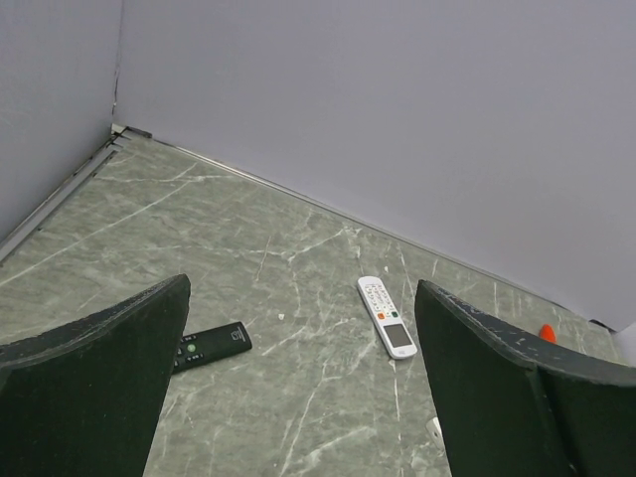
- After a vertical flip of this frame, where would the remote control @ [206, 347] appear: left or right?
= left
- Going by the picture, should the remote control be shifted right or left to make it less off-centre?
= right
